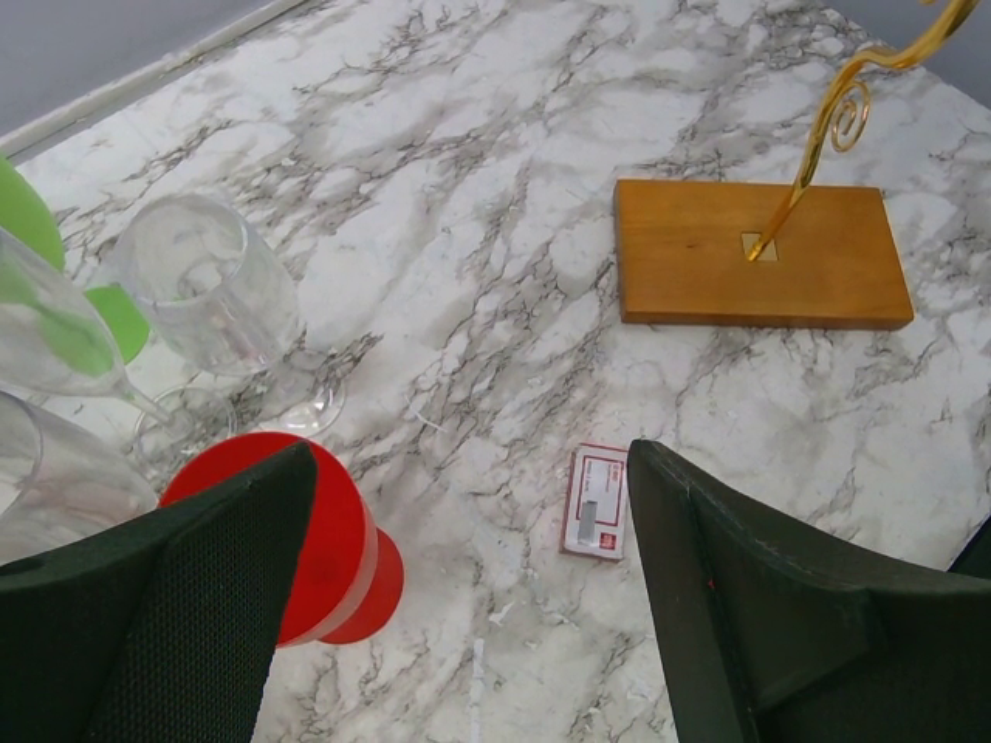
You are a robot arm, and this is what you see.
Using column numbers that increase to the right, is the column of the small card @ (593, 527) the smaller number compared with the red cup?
no
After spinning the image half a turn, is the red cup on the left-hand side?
no
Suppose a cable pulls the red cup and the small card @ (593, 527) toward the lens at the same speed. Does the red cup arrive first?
yes
